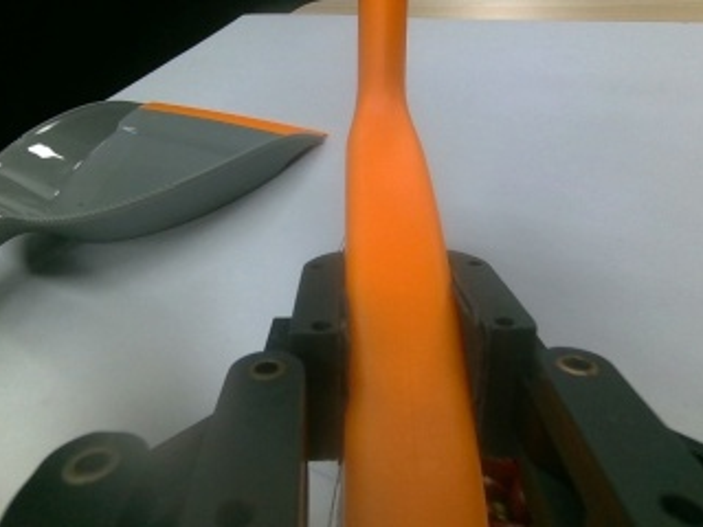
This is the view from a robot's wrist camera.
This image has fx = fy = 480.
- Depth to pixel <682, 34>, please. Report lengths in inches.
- 10.8 inches, roughly.
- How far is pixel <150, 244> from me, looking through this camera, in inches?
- It's roughly 9.6 inches from the lens.
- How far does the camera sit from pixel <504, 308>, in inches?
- About 3.2 inches.
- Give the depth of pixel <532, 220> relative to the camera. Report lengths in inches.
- Roughly 7.7 inches from the viewpoint.
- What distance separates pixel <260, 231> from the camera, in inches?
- Looks like 9.1 inches.
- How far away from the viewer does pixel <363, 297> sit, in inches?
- Its depth is about 3.6 inches.
